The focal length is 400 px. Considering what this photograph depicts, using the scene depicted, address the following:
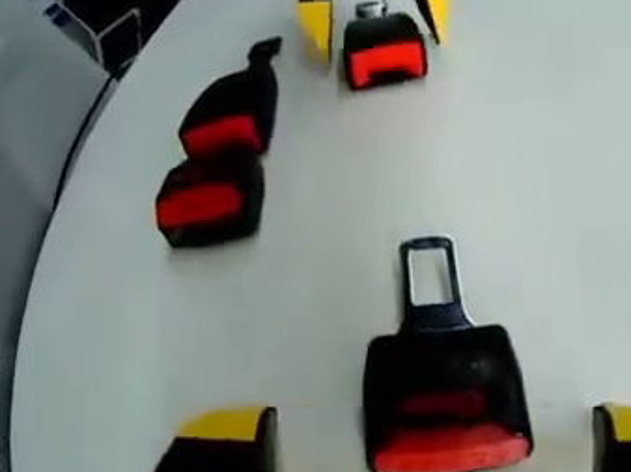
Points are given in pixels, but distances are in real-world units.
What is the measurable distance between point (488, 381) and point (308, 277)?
3.54 inches

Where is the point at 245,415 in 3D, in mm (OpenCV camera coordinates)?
(-23, 50, 104)

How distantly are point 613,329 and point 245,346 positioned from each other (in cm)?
14.8

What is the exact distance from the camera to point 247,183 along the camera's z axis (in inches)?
7.04

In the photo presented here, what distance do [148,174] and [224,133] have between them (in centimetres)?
8.1

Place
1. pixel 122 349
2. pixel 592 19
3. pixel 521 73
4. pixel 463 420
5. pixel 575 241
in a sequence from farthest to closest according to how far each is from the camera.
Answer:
pixel 592 19 > pixel 521 73 > pixel 122 349 > pixel 575 241 > pixel 463 420

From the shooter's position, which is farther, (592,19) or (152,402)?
(592,19)

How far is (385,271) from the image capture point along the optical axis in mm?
160

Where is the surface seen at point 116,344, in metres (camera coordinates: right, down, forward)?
(-0.105, 0.053, 0.178)

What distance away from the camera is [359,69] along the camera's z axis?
222mm

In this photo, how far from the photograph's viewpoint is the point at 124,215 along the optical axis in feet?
0.765

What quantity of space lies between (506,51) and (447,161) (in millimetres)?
124

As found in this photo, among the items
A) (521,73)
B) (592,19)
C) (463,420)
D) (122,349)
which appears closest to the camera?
(463,420)

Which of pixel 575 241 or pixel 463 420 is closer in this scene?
pixel 463 420

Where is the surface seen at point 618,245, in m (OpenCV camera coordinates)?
(0.129, 0.004, 0.133)

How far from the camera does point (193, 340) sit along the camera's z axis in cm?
16.7

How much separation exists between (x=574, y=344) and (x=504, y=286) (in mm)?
36

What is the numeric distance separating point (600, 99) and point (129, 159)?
0.325 metres

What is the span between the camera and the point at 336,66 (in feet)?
0.866

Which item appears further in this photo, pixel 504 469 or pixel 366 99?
pixel 366 99

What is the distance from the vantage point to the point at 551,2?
269 mm

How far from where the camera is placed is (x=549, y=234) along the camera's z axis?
0.481 feet

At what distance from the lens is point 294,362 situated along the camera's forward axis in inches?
5.84
